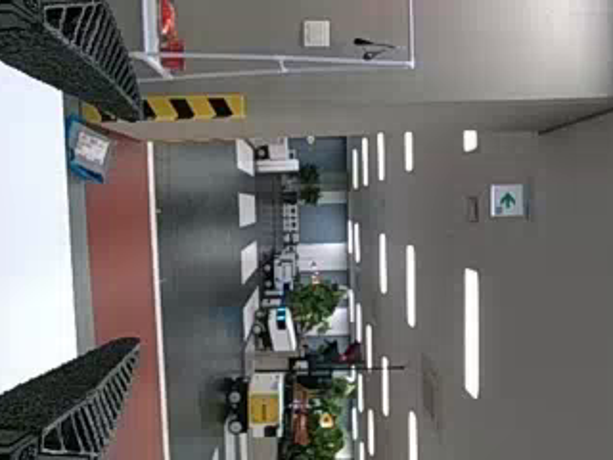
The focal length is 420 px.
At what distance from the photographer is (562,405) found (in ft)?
8.696

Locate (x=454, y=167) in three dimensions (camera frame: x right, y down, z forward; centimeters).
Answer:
(160.0, -67.2, 444.8)

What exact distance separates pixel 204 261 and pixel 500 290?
2.897 m

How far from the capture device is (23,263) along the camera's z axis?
43.3cm

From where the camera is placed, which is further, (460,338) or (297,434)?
(297,434)

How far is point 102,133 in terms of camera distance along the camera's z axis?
2310 millimetres

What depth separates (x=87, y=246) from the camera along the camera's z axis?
2101 millimetres

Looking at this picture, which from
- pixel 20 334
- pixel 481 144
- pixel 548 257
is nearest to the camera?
pixel 20 334

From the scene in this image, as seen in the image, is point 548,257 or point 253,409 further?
point 253,409

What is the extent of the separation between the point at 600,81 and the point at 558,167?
73.8cm

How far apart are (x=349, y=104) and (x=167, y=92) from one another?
0.875m

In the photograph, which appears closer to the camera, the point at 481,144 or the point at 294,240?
the point at 481,144

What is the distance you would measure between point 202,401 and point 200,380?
0.725 feet

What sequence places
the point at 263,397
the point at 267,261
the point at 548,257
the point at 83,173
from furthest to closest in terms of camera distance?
the point at 267,261
the point at 263,397
the point at 548,257
the point at 83,173

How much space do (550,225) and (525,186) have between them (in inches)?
14.54

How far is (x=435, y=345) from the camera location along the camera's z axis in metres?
5.314

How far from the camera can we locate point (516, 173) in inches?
123.89

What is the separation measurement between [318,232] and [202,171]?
311.13 inches

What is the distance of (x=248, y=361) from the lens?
21.646ft

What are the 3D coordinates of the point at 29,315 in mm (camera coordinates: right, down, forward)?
(-295, 91, 440)

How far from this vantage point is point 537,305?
9.563ft

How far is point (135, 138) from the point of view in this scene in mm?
2724

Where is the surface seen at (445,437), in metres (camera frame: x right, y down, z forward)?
(1.688, 2.526, 5.006)
